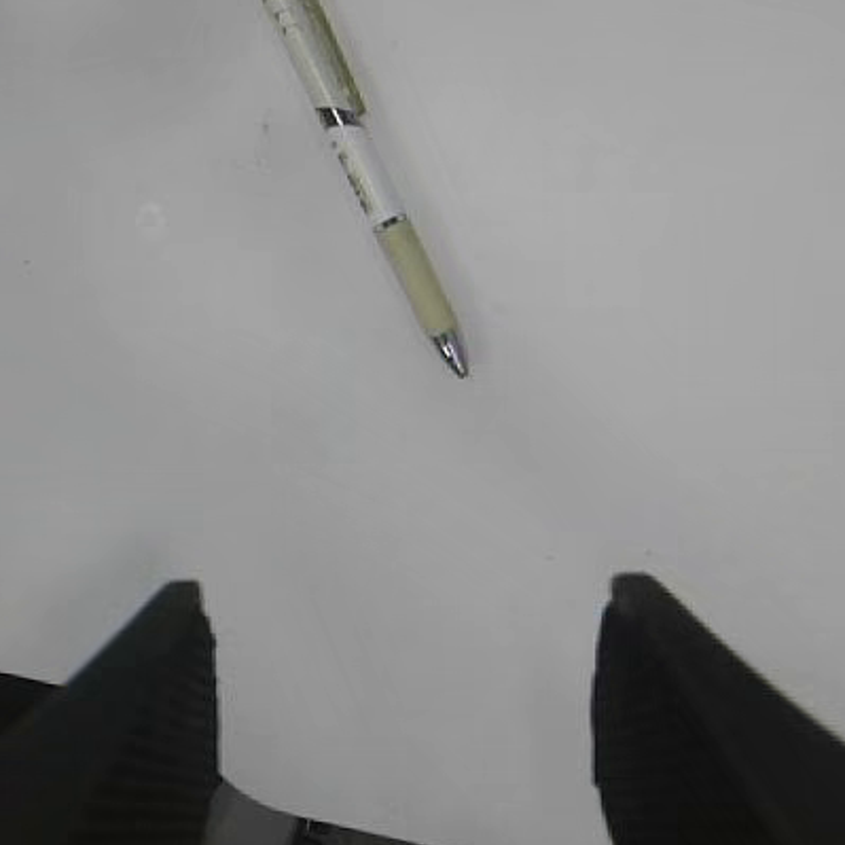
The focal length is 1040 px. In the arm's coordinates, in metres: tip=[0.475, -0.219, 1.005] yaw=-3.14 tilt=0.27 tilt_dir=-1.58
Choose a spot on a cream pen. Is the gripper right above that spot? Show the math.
Cream pen: pixel (361, 155)
Where the gripper would land: (386, 363)
Gap right in the picture ~ -0.008 m
Gap up in the picture ~ 0.066 m
Picture right, in the arm's axes = (cos(yaw), sin(yaw)) = (cos(-3.14), sin(-3.14)) = (-1.000, -0.002)
Picture up, in the arm's axes = (-sin(yaw), cos(yaw)) = (0.002, -1.000)
Move = gap right * picture right + gap up * picture up = -0.008 * (-1.000, -0.002) + 0.066 * (0.002, -1.000) = (0.008, -0.066) m
New position = tip + move = (0.475, -0.219) + (0.008, -0.066) = (0.483, -0.285) m
Length of the move = sqrt(0.008**2 + (-0.066)**2) = 0.066 m
Lined up (within 0.02 m)? 0.066 >= 0.02, so no
